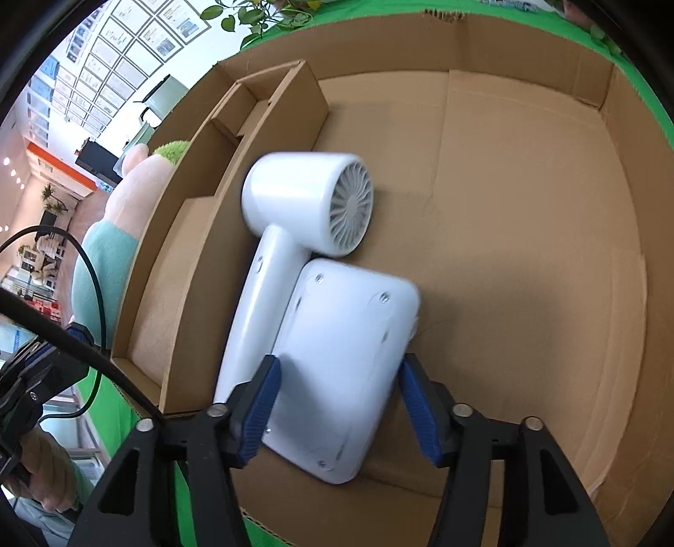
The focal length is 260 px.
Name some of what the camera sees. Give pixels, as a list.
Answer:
- white hair dryer (303, 206)

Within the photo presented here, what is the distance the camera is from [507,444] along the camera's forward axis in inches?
2.29
